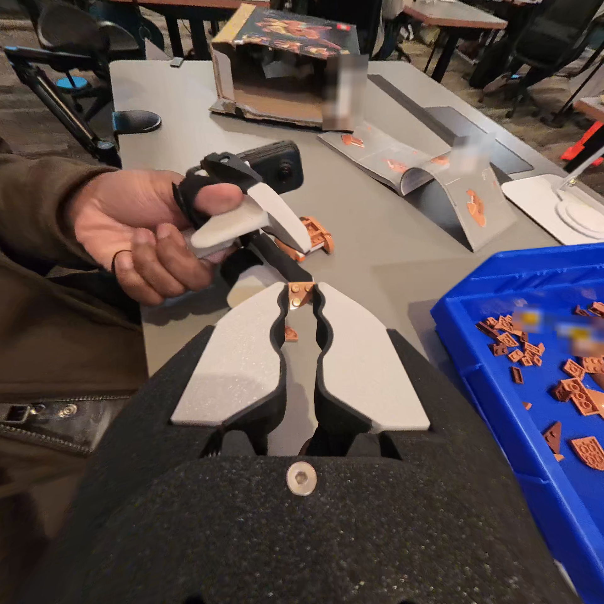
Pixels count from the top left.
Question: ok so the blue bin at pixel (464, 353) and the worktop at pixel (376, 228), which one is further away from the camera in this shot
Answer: The worktop, by depth.

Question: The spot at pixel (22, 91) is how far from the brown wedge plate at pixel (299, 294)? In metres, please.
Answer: Close to 3.174 meters.

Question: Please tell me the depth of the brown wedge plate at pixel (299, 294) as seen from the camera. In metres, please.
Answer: About 0.146 meters.

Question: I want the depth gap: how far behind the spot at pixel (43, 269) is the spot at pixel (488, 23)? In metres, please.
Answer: The gap is 1.558 meters.

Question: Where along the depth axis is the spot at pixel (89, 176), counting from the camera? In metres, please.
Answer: It's 0.189 meters away.

